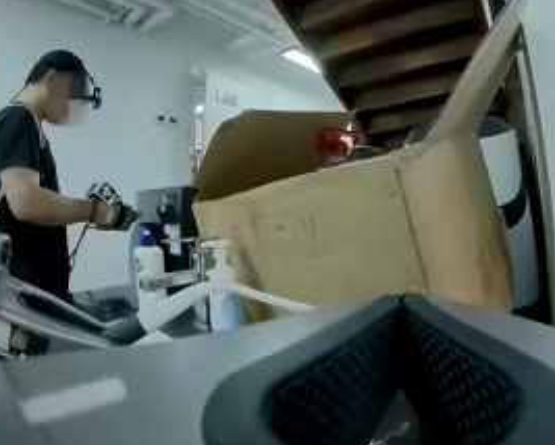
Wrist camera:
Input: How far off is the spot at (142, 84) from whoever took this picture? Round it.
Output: 2.58 m
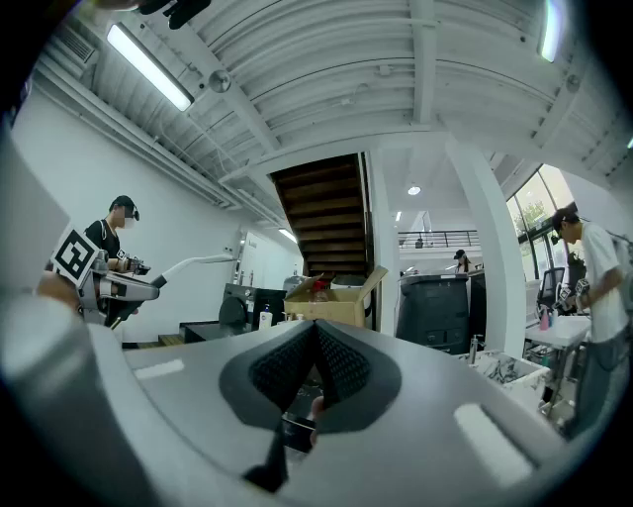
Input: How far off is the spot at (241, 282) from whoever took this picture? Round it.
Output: 2.90 m
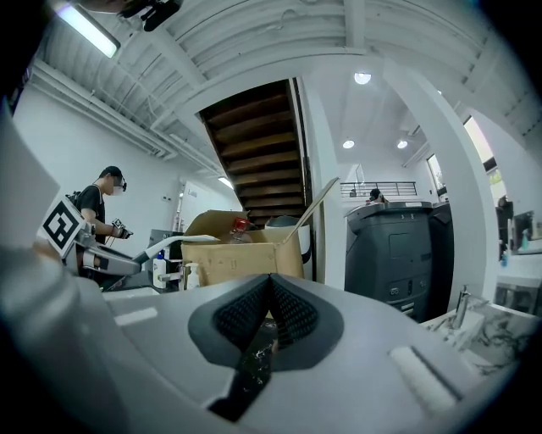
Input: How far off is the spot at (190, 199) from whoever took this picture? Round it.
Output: 2.62 m
